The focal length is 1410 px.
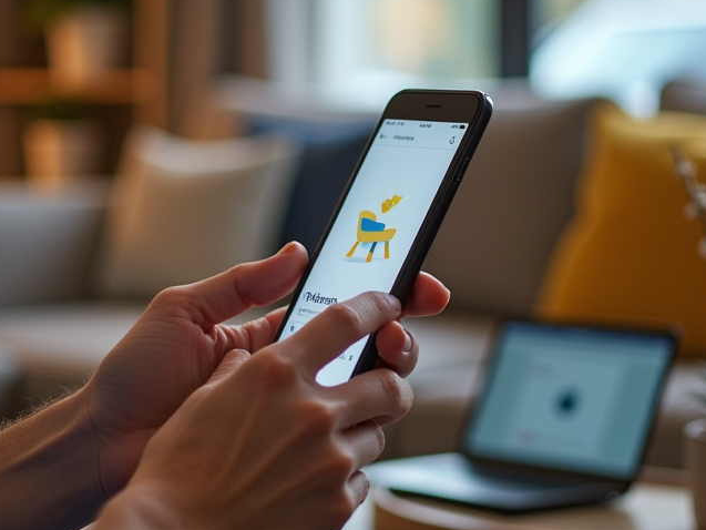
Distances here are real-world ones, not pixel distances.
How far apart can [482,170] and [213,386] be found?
91.1 inches

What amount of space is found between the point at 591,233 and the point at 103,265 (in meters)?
1.35

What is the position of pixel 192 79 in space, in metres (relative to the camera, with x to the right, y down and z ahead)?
(-0.49, -0.57, 4.29)

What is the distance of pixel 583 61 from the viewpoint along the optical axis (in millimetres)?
3951

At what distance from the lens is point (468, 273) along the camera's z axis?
298 cm

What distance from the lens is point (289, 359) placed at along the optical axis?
680mm

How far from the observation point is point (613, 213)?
2.55 m

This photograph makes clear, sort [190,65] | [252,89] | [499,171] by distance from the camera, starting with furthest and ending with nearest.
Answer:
[190,65] → [252,89] → [499,171]

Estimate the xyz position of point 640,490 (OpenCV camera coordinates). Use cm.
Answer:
(33, 26, 163)

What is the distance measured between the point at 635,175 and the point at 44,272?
1468mm

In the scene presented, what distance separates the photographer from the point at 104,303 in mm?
3342

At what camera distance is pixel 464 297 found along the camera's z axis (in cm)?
300

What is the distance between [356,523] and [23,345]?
1.46m

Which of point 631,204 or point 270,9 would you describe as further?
point 270,9

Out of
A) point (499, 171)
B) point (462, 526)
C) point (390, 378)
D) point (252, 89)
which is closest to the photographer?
point (390, 378)

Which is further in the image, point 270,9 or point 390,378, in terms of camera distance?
point 270,9

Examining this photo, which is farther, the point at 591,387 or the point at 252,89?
the point at 252,89

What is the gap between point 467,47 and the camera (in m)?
4.17

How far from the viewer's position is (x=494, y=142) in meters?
2.98

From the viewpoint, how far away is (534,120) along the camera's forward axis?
297 centimetres

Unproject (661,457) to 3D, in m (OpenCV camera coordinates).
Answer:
(0.45, 0.28, 2.09)

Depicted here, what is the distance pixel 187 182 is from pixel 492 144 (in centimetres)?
71

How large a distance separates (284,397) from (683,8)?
10.9ft
